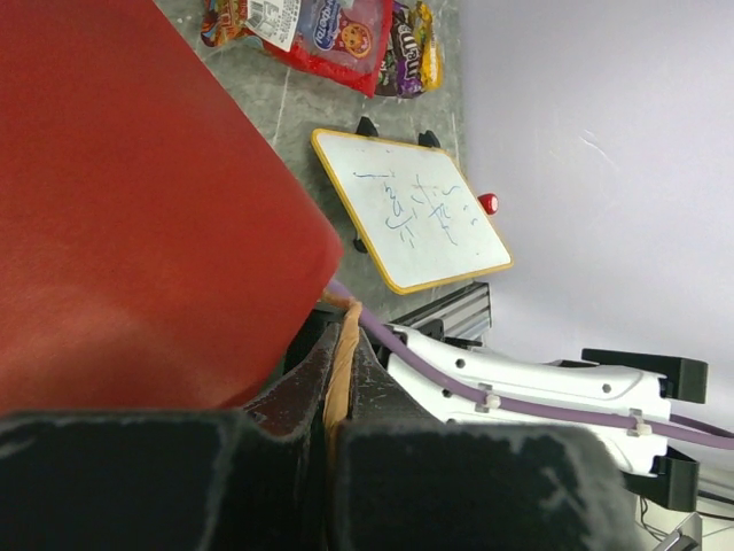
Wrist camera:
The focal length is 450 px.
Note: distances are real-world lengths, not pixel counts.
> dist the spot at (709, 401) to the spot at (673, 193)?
33.1 centimetres
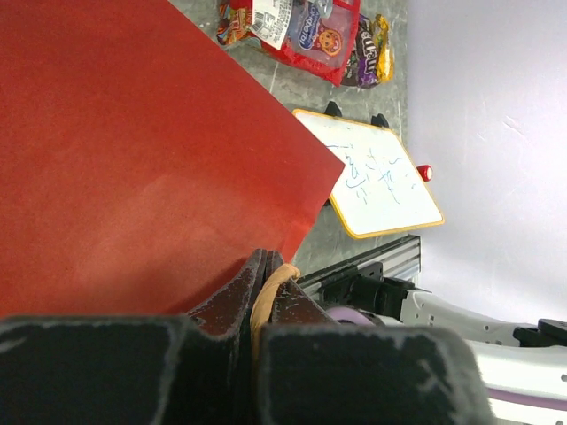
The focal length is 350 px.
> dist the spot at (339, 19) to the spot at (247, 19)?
17.3 centimetres
